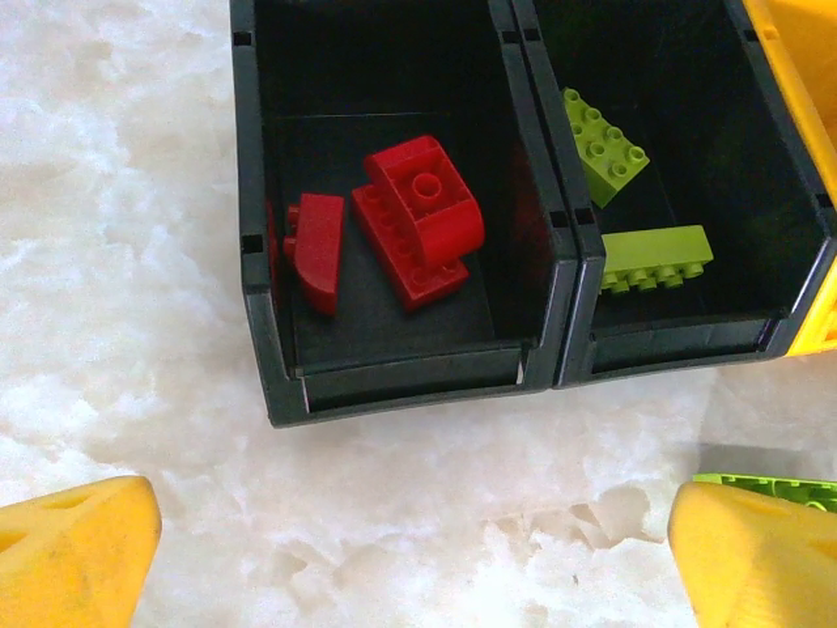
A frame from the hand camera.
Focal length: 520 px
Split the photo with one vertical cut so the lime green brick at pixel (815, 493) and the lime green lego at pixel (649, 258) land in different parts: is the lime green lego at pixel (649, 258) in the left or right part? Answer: Left
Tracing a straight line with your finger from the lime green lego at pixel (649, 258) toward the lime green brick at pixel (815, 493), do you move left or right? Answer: Right
